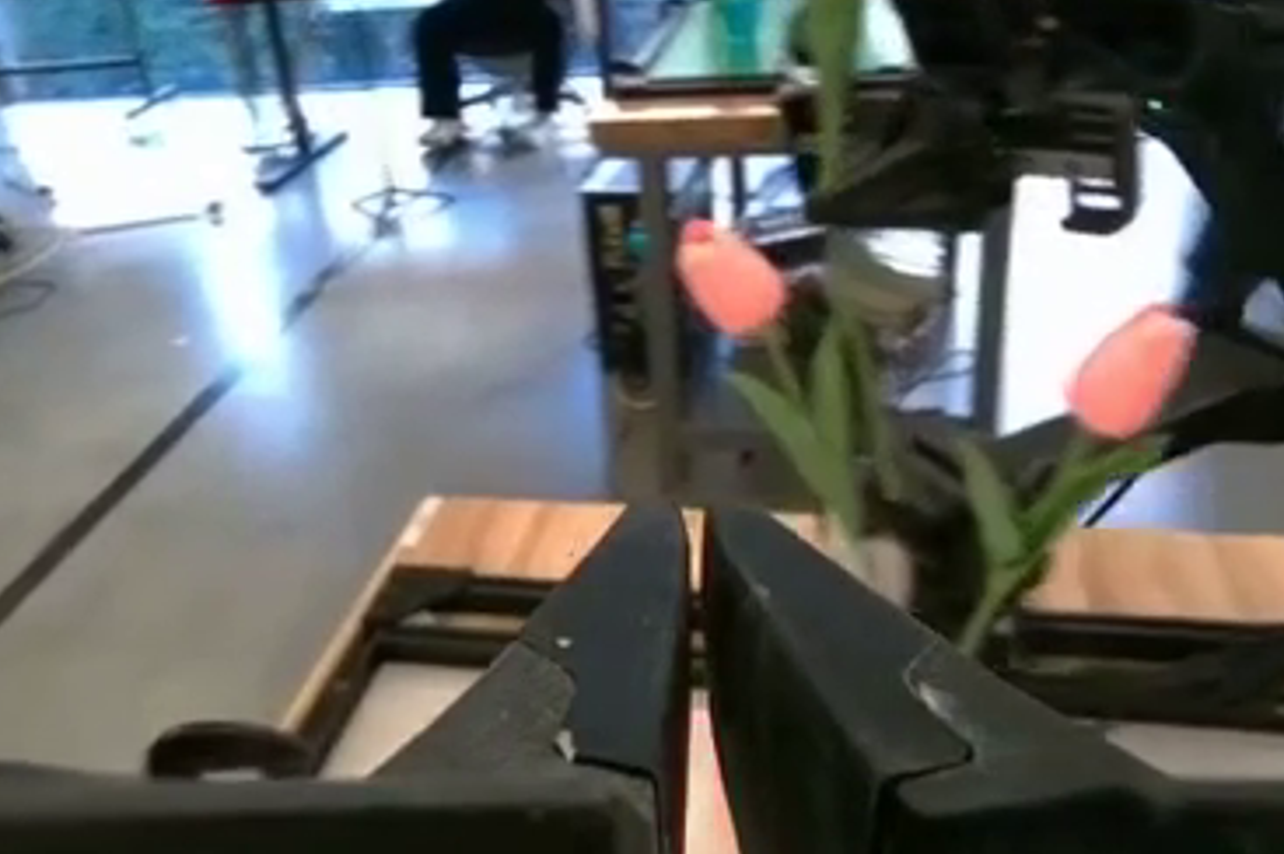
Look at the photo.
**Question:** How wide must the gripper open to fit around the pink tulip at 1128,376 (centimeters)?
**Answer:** 2.8

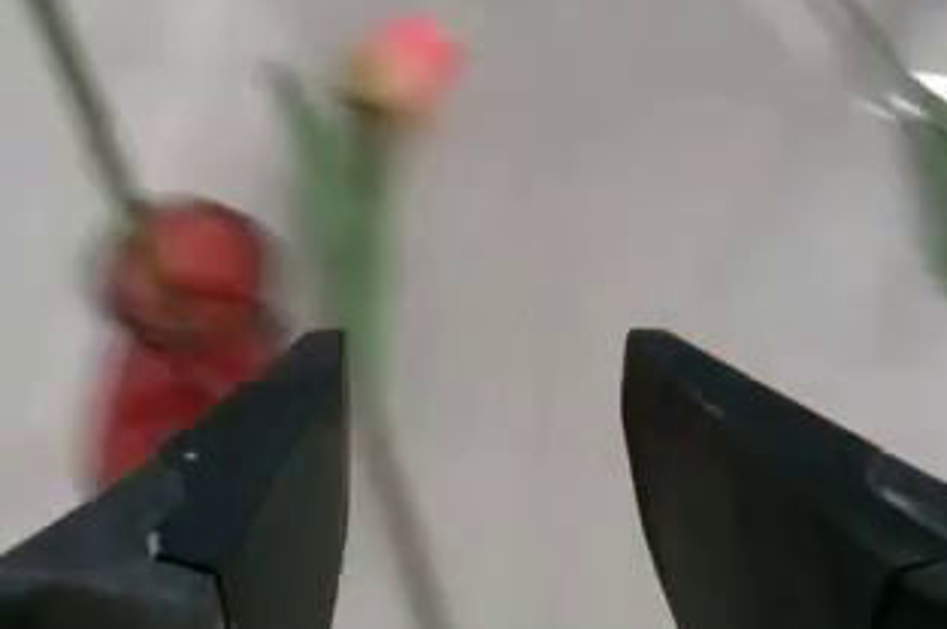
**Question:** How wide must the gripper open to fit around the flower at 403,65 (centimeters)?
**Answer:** 3.5

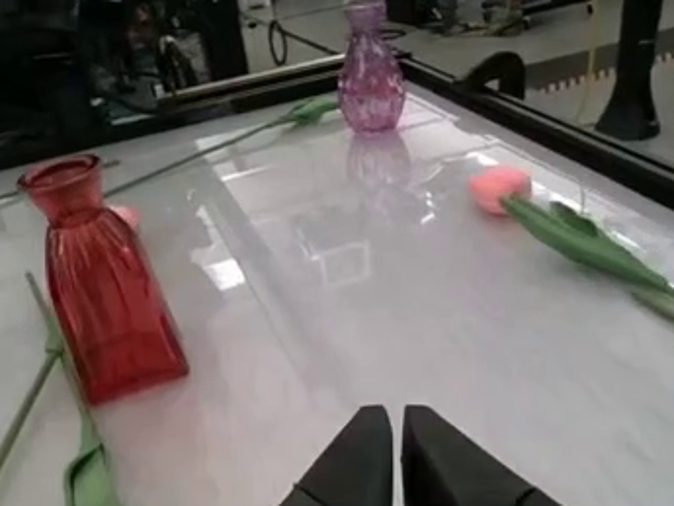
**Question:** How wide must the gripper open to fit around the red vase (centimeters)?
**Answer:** 4.6

